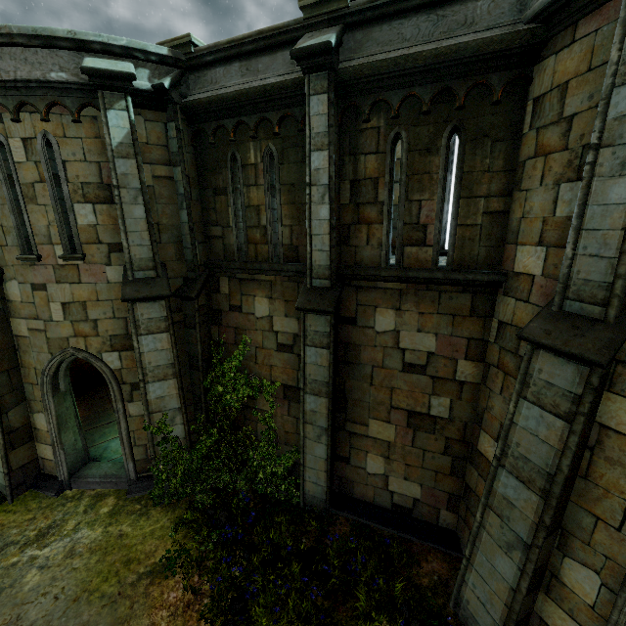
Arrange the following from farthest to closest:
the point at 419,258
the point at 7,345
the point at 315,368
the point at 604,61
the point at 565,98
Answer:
the point at 7,345 > the point at 315,368 > the point at 419,258 > the point at 565,98 > the point at 604,61

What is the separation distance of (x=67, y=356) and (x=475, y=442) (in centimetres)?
954

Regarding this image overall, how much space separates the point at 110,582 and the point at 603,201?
10.3m

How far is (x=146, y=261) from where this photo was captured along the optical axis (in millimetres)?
7332

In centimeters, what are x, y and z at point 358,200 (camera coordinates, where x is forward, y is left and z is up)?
(634, -92, 229)

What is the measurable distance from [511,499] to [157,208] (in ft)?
29.2

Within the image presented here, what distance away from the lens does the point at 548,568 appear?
15.9 ft

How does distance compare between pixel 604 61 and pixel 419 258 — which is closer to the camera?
pixel 604 61

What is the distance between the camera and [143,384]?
7.51 metres

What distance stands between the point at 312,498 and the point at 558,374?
6.12 meters

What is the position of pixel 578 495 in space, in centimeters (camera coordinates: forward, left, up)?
(441, -375, -257)

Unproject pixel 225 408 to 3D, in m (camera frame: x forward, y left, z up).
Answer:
(8.94, 2.50, -2.72)

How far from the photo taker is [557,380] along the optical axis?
4.12 meters

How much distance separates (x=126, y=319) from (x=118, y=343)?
658 mm

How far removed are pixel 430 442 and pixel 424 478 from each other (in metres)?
0.92

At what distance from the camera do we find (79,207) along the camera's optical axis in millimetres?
6949

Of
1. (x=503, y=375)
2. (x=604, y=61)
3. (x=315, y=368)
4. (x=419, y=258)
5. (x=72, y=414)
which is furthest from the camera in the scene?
(x=72, y=414)

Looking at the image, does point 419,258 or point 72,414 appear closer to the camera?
point 419,258

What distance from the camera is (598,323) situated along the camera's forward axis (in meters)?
3.82

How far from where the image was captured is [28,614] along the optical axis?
575cm

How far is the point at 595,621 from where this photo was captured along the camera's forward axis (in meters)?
4.37

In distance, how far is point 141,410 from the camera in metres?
8.24

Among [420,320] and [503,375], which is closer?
[503,375]
